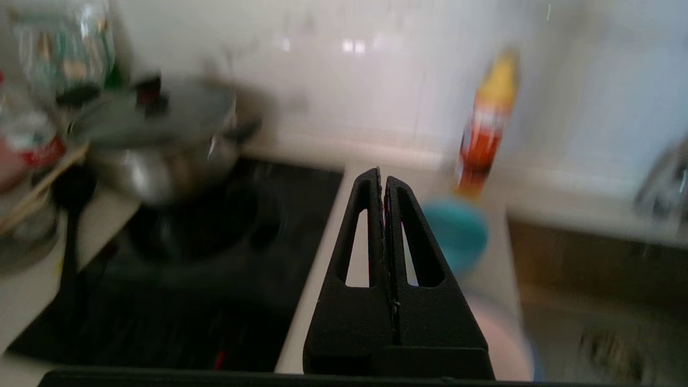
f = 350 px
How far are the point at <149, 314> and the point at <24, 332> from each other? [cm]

14.9 centimetres

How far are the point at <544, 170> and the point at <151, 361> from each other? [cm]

68.0 centimetres

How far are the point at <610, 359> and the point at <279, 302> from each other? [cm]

62.2 centimetres

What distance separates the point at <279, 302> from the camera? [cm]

46.5 centimetres

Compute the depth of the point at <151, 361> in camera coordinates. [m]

0.407 metres

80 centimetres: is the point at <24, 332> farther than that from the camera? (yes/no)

no

